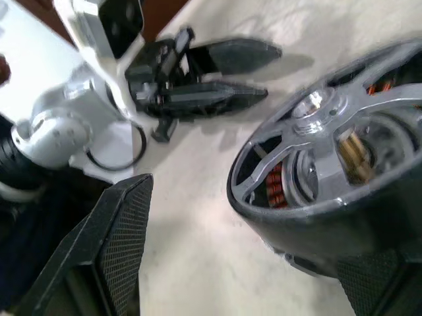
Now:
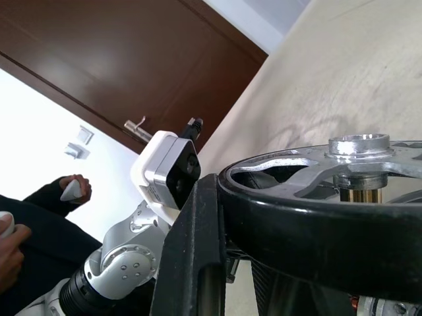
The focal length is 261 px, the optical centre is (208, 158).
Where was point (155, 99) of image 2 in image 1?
out of view
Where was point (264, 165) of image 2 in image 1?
moved
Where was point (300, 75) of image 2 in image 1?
out of view
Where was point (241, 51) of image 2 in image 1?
out of view
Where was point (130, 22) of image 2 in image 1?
out of view
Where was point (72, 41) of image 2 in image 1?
out of view
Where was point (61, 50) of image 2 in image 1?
out of view
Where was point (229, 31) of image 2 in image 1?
out of view
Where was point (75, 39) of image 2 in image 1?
out of view
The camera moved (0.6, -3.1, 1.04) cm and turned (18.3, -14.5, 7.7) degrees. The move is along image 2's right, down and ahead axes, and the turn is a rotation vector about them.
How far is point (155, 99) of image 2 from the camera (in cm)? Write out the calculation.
In image 1: out of view, so can't triangulate
Depth ~ 131.9 cm
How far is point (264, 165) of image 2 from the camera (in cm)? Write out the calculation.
In image 1: it moved, so can't triangulate
Depth ~ 9.4 cm
